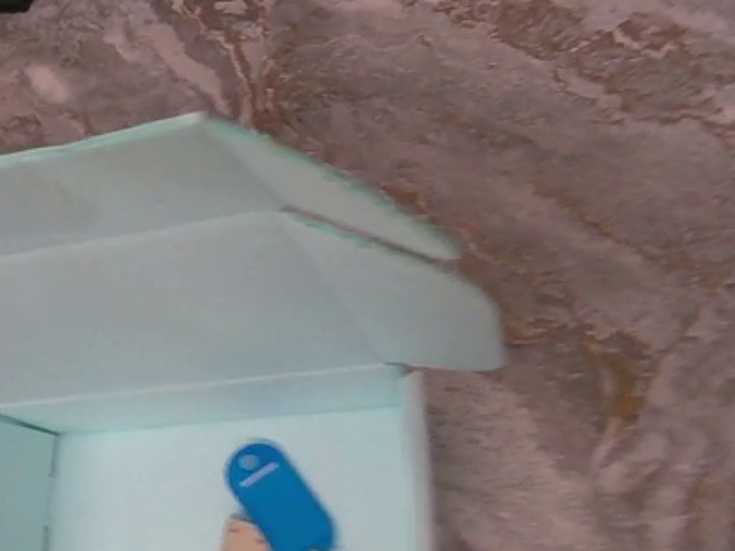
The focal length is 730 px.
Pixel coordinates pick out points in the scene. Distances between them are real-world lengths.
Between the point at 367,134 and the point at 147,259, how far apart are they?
17.5 centimetres

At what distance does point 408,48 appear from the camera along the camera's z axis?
0.310 meters

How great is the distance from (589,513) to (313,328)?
115 mm

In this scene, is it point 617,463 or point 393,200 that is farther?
point 393,200

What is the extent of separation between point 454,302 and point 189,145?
72 millimetres

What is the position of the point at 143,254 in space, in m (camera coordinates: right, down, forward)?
(-0.043, -0.004, 0.137)

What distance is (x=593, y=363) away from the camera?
246mm

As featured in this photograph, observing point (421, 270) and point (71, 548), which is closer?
point (421, 270)

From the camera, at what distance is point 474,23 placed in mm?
308

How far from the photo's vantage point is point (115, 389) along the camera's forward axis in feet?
0.736

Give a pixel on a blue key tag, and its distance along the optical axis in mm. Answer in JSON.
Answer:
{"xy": [278, 502], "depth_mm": 243}

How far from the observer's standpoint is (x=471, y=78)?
0.298 m

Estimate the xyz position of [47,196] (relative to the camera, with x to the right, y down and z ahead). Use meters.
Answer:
(-0.048, -0.012, 0.109)

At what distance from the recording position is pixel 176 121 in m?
0.090

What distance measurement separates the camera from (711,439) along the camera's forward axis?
0.750 ft

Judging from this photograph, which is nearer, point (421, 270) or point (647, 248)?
point (421, 270)

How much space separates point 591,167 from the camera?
0.272 metres

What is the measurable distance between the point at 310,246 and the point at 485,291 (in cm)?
13.8
